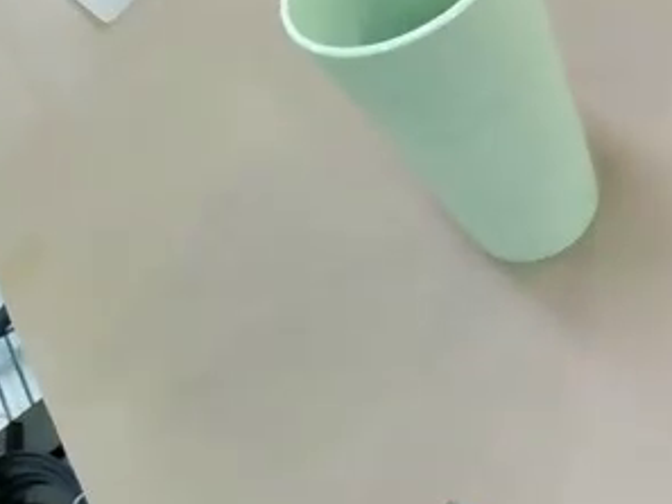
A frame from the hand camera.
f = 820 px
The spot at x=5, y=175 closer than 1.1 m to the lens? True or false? True.
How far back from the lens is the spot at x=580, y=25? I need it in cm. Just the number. 42.6
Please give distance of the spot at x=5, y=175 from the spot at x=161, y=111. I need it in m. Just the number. 0.168
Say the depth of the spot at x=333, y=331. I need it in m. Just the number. 0.407
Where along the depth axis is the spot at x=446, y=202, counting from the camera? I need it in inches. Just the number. 13.7
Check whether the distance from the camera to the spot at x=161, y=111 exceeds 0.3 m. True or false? True.
